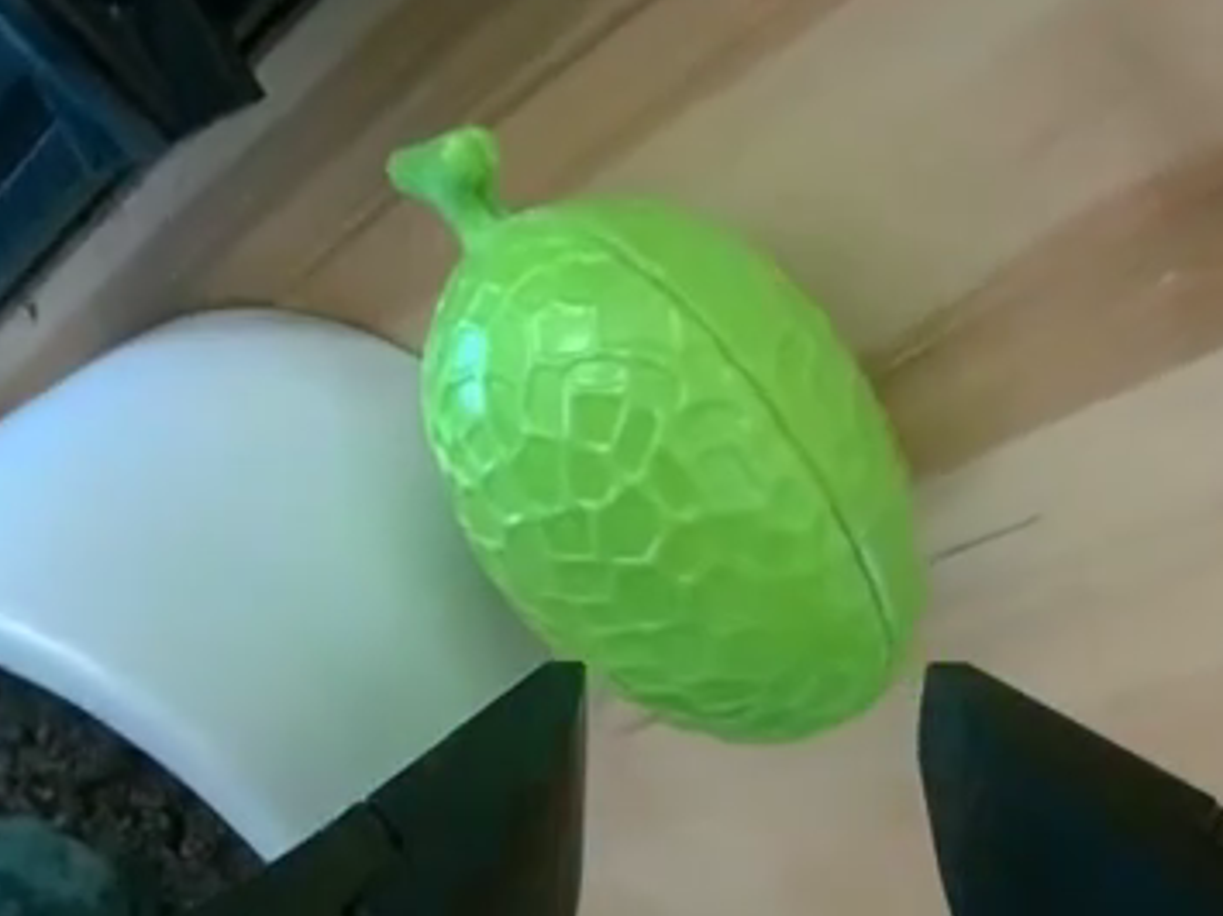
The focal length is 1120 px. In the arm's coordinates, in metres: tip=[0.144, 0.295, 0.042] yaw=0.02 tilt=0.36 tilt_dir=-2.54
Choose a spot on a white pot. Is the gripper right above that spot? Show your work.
White pot: at (177, 545)
Going straight down, the gripper lands at: (797, 663)
Gap right in the image ≈ -0.066 m
Gap up in the image ≈ 0.009 m
Image right, in the arm's axes = (cos(yaw), sin(yaw)) = (cos(0.02), sin(0.02)) = (1.000, 0.020)
Image up, in the arm's axes = (-sin(yaw), cos(yaw)) = (-0.020, 1.000)
Move = gap right × image right + gap up × image up = -0.066 × (1.000, 0.020) + 0.009 × (-0.020, 1.000) = (-0.066, 0.008) m
Target = tip + move = (0.144, 0.295) + (-0.066, 0.008) = (0.078, 0.303) m
Distance to move = √((-0.066)² + 0.008²) = 0.066 m
Lined up (within 0.02 m)? 0.066 ≥ 0.02, so no
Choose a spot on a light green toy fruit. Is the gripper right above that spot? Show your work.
Light green toy fruit: at (670, 459)
Going straight down, the gripper lands at: (797, 663)
Gap right in the image ≈ -0.014 m
Gap up in the image ≈ 0.021 m
Image right, in the arm's axes = (cos(yaw), sin(yaw)) = (cos(0.02), sin(0.02)) = (1.000, 0.020)
Image up, in the arm's axes = (-sin(yaw), cos(yaw)) = (-0.020, 1.000)
Move = gap right × image right + gap up × image up = -0.014 × (1.000, 0.020) + 0.021 × (-0.020, 1.000) = (-0.014, 0.021) m
Target = tip + move = (0.144, 0.295) + (-0.014, 0.021) = (0.130, 0.316) m
Distance to move = √((-0.014)² + 0.021²) = 0.025 m
Lined up (within 0.02 m)? 0.025 ≥ 0.02, so no
